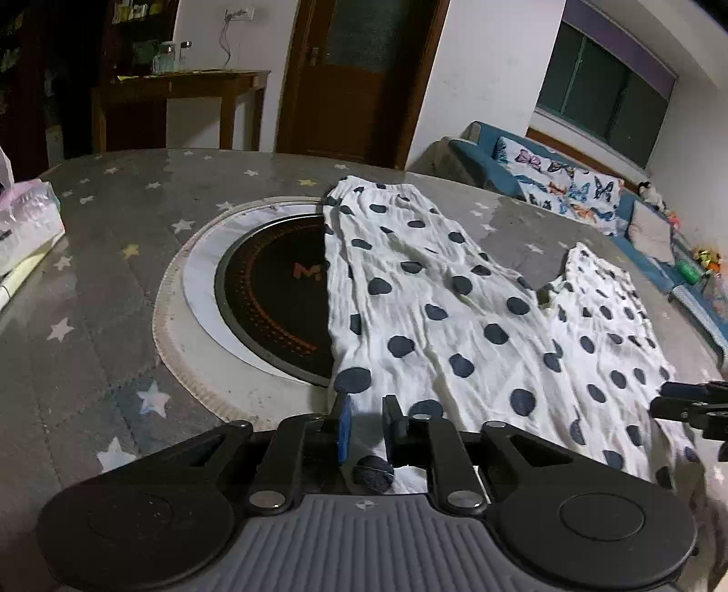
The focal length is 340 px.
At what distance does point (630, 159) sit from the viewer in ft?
8.119

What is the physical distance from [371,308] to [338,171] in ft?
1.105

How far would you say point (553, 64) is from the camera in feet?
6.649

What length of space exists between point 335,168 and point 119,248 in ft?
1.168

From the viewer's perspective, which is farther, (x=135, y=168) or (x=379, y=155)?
(x=379, y=155)

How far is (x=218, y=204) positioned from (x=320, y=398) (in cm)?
27.1

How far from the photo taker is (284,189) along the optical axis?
40.2 cm

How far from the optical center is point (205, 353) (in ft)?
0.635

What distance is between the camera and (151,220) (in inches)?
11.54

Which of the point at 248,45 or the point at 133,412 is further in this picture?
the point at 248,45

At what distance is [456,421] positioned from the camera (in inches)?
7.17

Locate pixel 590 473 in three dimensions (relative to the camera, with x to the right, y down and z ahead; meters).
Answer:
(0.052, 0.036, 0.061)

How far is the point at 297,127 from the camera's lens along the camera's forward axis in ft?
6.873

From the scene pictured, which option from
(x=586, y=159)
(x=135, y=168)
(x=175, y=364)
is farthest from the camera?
(x=586, y=159)

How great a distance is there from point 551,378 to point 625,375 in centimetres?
12.5

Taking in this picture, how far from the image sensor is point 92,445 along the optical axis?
0.125 metres

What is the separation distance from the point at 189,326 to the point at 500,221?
0.451 metres

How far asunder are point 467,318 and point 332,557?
23.7 cm

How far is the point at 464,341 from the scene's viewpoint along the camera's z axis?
9.49 inches

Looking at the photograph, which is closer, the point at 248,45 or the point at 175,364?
the point at 175,364

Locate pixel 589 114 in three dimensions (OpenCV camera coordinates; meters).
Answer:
(2.155, -1.999, 2.293)

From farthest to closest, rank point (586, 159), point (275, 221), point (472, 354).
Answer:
point (586, 159) > point (275, 221) > point (472, 354)

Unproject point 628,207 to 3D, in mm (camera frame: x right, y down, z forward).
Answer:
(2152, -929, 2060)
